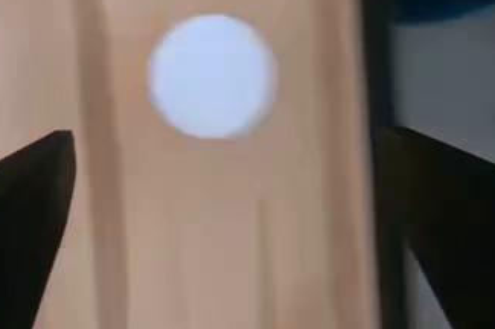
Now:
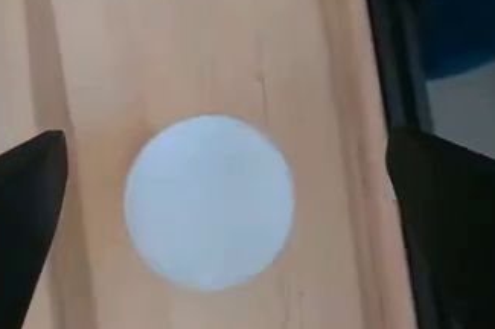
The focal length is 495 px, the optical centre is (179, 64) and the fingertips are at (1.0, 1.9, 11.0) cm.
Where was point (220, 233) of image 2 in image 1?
[218, 96]
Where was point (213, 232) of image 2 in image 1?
[214, 95]
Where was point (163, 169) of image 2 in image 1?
[180, 52]
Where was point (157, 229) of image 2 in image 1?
[173, 92]
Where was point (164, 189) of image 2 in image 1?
[180, 64]
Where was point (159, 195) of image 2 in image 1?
[176, 69]
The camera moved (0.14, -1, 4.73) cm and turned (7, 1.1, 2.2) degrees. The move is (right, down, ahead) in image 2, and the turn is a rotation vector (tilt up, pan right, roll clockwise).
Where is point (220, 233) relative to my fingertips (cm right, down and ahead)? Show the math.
Match in image 1: (218, 96)
Lens distortion: small
With the camera's turn undone = (218, 96) rotated by (-7, -1.1, -2.2) degrees = (211, 156)
Shift in y = 156 - 233 = -77 px
Pixels from centre = 156 - 64 = 92 px
Depth = (focal length * move down - pixels from centre * move ahead) / shift = (495 * (-1) - 92 * 4.73) / (-77) = (-495 - 435.16) / (-77) = -930.16 / (-77) = 12.1 cm
Right of the camera = (x - centre x) * depth / focal length = (220 - 179) * 12.1 / 495 = 1.0 cm
Down from the camera = (y - centre y) * depth / focal length = (233 - 64) * 12.1 / 495 = 4.1 cm
Offset = (right, down, depth) - fingertips = (1.0, 4.1, 12.1) - (1.0, 1.9, 11.0) = (0.0, 2.2, 1.1) cm
Between the fingers? no
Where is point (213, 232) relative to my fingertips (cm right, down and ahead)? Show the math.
Match in image 1: (214, 95)
Lens distortion: small
With the camera's turn undone = (214, 95) rotated by (-7, -1.1, -2.2) degrees = (207, 155)
Shift in y = 155 - 232 = -77 px
Pixels from centre = 155 - 64 = 91 px
Depth = (focal length * move down - pixels from centre * move ahead) / shift = (495 * (-1) - 91 * 4.73) / (-77) = (-495 - 430.43) / (-77) = -925.43 / (-77) = 12.0 cm
Right of the camera = (x - centre x) * depth / focal length = (213 - 179) * 12.0 / 495 = 0.8 cm
Down from the camera = (y - centre y) * depth / focal length = (232 - 64) * 12.0 / 495 = 4.1 cm
Offset = (right, down, depth) - fingertips = (0.8, 4.1, 12.0) - (1.0, 1.9, 11.0) = (-0.2, 2.2, 1.0) cm
Between the fingers? no
